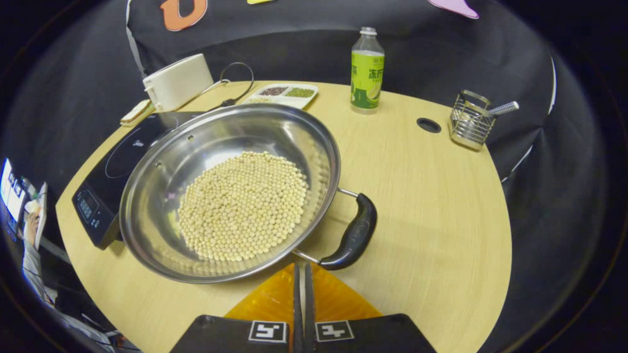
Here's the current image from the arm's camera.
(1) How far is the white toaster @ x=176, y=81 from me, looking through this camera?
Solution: 0.444 m
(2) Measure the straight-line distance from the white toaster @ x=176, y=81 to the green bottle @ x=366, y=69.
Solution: 0.531 m
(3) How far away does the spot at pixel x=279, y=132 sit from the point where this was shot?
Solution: 0.273 m
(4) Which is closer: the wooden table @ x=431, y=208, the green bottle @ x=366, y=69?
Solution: the wooden table
